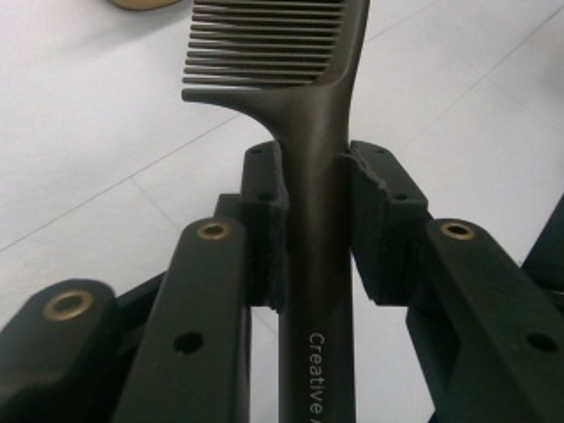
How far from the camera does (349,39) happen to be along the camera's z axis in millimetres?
100

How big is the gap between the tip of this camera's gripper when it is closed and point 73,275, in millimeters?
137

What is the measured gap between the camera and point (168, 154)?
0.23 m

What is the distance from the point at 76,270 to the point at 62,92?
11.9 cm

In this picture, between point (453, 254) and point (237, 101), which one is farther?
point (237, 101)

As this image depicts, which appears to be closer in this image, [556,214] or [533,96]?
[556,214]

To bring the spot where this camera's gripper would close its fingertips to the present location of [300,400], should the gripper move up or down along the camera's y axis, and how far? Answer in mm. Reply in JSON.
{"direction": "down", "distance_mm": 50}

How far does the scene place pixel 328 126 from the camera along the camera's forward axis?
98 millimetres

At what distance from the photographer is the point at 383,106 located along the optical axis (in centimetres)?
29.4

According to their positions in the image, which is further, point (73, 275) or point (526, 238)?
point (526, 238)

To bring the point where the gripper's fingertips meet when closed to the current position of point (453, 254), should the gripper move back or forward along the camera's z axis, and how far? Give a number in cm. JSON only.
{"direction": "back", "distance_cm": 3.6}

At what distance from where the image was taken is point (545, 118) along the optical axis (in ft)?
1.09

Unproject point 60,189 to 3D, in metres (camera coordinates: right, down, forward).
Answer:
(-0.118, -0.012, 0.205)

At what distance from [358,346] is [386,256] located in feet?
0.42

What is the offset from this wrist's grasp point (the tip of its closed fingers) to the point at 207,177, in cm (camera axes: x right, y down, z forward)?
(-5.1, -1.6, 12.1)

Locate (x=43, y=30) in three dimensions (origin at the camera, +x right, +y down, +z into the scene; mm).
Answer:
(-160, -121, 258)

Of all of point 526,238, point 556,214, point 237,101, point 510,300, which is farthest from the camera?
point 556,214

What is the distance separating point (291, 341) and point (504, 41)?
420mm

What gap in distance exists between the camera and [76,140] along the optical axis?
22.2 cm

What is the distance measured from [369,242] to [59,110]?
21.9 centimetres

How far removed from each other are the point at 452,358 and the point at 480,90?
0.33 meters

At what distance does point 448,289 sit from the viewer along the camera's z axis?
6.7cm

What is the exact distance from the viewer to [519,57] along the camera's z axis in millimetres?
374

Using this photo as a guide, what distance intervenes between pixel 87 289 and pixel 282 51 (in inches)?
2.82

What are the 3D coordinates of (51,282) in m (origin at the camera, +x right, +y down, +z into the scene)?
(-0.108, 0.034, 0.181)

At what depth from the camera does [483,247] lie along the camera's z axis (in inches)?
2.90

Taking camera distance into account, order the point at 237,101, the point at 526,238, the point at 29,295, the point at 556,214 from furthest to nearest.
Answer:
the point at 556,214, the point at 526,238, the point at 29,295, the point at 237,101
